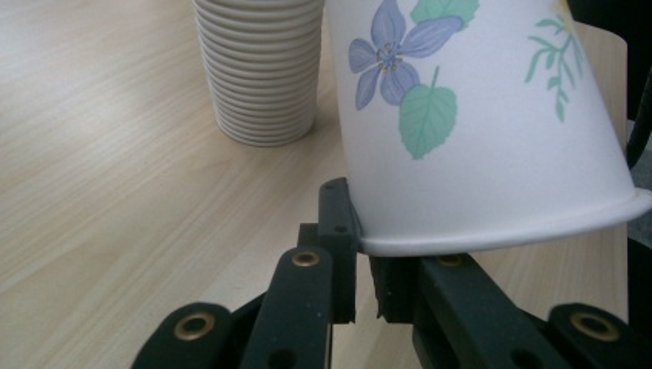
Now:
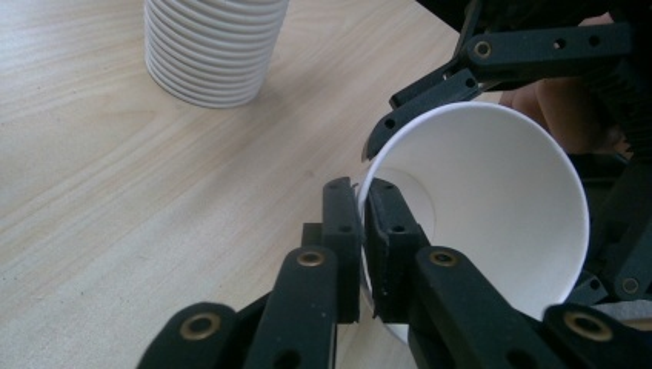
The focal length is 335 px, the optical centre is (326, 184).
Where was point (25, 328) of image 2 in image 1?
hidden
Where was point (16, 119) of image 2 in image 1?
[134, 190]
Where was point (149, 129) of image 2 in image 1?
[228, 177]
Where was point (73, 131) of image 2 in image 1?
[172, 191]
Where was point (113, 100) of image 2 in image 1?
[197, 159]
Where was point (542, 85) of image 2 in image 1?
moved
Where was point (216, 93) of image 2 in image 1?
[275, 133]
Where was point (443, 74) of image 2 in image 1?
moved
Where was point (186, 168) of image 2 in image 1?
[262, 204]
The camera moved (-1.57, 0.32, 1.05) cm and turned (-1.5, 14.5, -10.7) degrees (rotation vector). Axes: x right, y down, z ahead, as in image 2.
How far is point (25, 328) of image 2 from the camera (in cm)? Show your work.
In image 1: hidden, so can't triangulate
Estimated depth: about 11.4 cm
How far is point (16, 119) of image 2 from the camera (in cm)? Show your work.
In image 1: (134, 190)
Lens distortion: small
With the camera's turn undone = (134, 190) rotated by (1.5, -14.5, 10.7) degrees = (3, 129)
Shift in x = 3 - 16 = -13 px
Pixels from centre = 3 - 326 = -323 px
Depth = (focal length * move right - pixels from centre * move ahead) / shift = (335 * (-1.57) - (-323) * 1.05) / (-13) = (-525.95 - (-339.15)) / (-13) = -186.8 / (-13) = 14.4 cm
